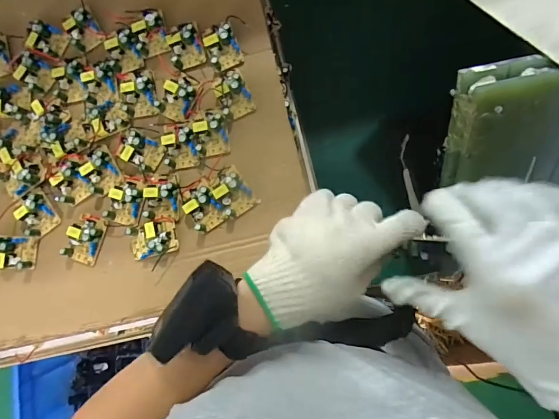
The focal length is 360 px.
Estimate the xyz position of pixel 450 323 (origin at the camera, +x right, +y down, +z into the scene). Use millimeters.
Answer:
(113, 75, 238)

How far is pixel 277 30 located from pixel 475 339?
1.301ft

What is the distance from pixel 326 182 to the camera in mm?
499

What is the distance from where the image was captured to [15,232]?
1.334 ft

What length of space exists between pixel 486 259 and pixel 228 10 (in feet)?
1.20

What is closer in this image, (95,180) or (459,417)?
(459,417)

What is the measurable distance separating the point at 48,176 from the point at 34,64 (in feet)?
0.43

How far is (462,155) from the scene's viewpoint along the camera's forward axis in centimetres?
32.2

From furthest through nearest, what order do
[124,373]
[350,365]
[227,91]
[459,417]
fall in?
1. [227,91]
2. [124,373]
3. [350,365]
4. [459,417]

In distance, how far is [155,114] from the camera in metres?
0.41

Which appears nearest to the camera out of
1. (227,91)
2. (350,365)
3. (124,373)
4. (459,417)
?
(459,417)

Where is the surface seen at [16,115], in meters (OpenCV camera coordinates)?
(-0.298, -0.106, 0.408)

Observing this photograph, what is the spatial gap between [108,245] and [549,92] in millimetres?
437

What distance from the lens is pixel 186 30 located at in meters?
0.39

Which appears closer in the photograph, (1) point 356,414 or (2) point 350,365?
(1) point 356,414

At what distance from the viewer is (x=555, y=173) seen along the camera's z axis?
13.40 inches

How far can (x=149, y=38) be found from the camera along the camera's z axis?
40.5 centimetres

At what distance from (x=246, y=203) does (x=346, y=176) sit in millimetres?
175

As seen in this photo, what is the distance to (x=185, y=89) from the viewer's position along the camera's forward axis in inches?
15.22

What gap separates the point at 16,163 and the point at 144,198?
156 millimetres

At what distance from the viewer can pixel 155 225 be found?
379mm

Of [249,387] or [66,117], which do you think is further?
[66,117]

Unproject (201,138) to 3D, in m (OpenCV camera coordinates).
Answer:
(-0.084, -0.077, 0.389)
